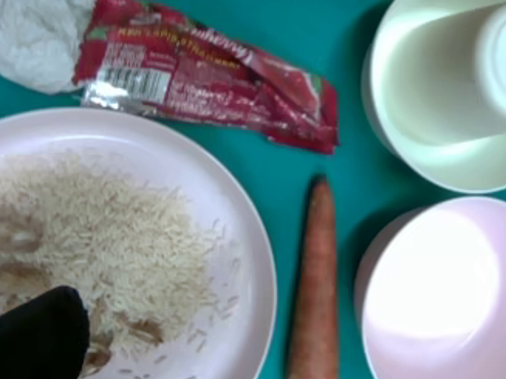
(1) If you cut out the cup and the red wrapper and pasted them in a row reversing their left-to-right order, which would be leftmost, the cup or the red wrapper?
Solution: the cup
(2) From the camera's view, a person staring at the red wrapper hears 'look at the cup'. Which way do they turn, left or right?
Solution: right
